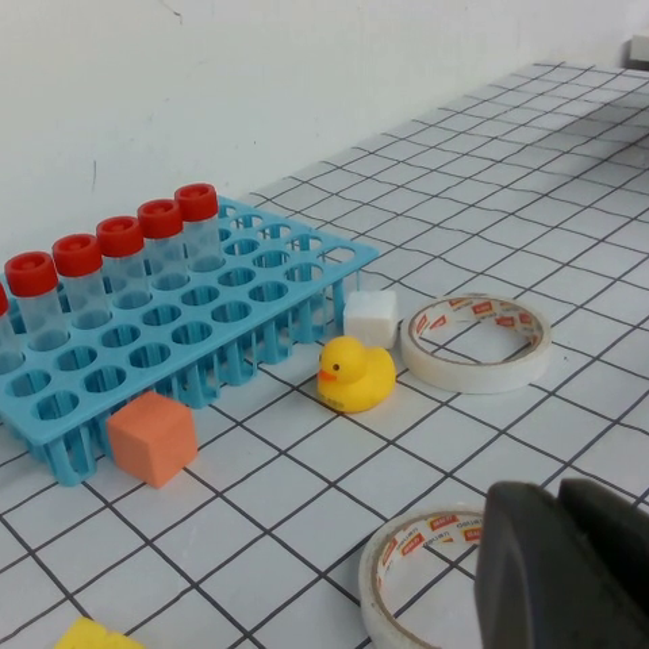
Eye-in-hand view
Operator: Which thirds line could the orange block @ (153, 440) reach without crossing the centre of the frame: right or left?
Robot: left
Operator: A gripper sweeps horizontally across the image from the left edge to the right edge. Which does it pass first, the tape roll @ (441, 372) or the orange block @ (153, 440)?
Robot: the orange block
